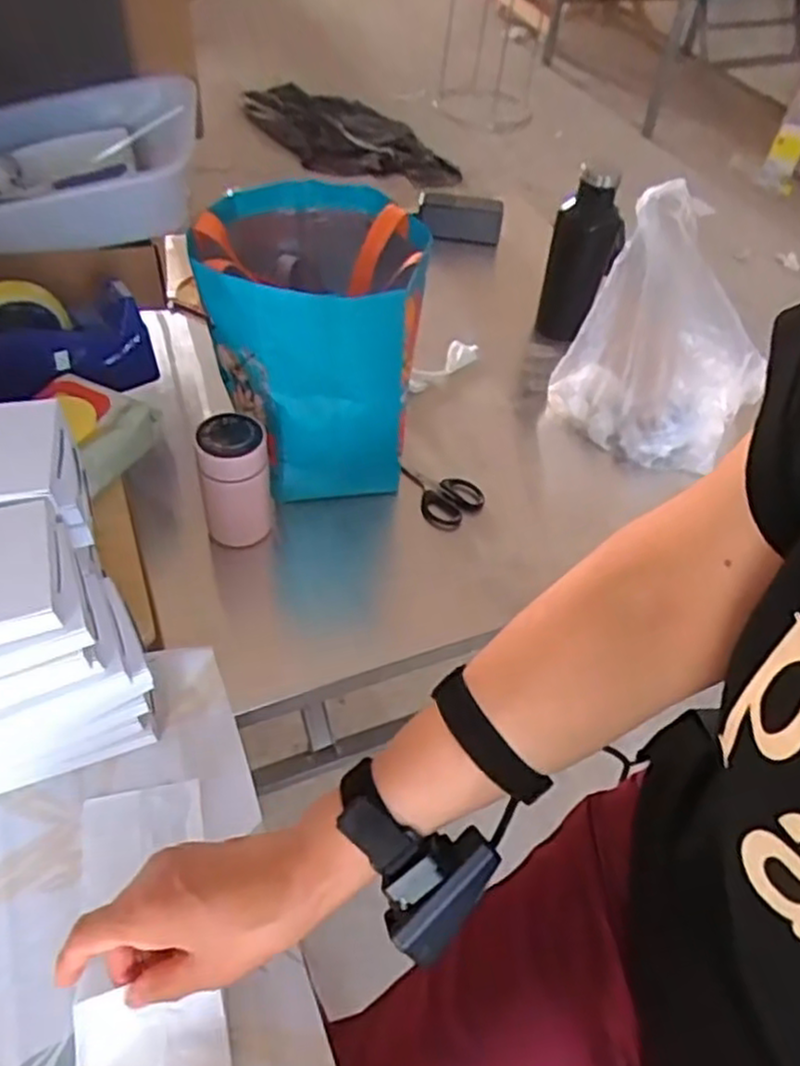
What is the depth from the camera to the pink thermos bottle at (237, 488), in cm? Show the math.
Edge pixels: (227, 412), (243, 548)
True size across the line of sight ≈ 13.3 cm
Apparent size = √((243 − 227)² + (548 − 412)²) = 137 px
Focal length ≈ 740 px
Depth = focal length × true size ÷ apparent size = 740 × 13.3 ÷ 137 = 71.8 cm
